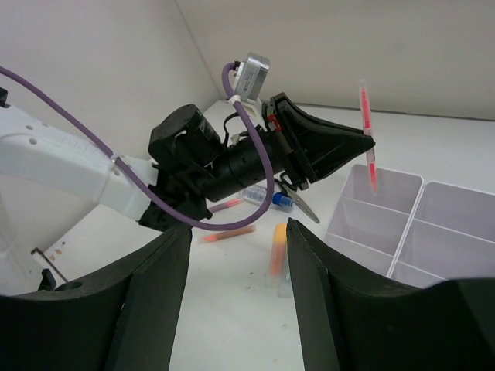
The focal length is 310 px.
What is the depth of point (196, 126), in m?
0.320
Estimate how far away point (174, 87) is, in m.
0.967
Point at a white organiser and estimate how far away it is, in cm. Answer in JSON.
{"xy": [421, 236], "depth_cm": 36.9}
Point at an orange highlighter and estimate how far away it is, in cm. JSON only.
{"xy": [279, 247], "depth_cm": 51.8}
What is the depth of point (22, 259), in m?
0.427
